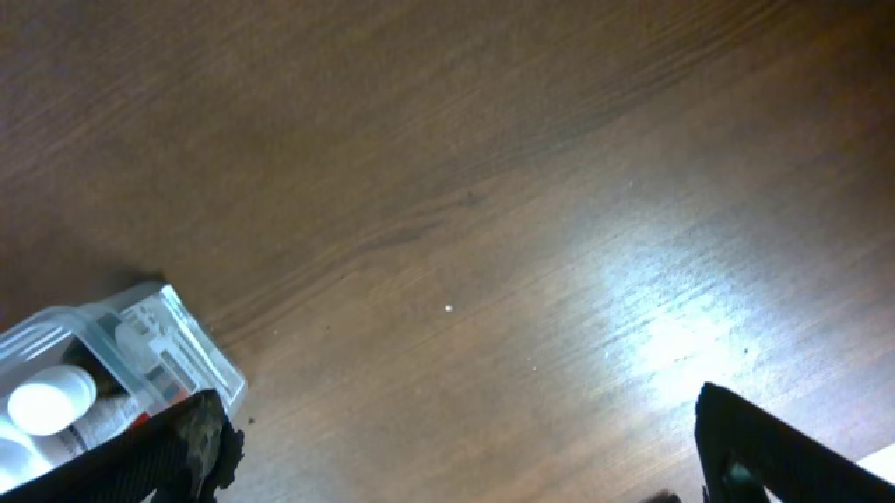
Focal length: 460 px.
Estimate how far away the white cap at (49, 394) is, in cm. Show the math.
Actual span ≈ 3.0 cm
Endpoints: (35, 374), (69, 423)
Apparent span = sqrt((69 - 35)^2 + (423 - 374)^2) = 60 px
Distance = focal length * actual span / apparent span = 460 * 3.0 / 60 = 23.0 cm
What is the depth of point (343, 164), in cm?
31.8
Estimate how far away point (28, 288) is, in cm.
32.5
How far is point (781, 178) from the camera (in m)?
0.337
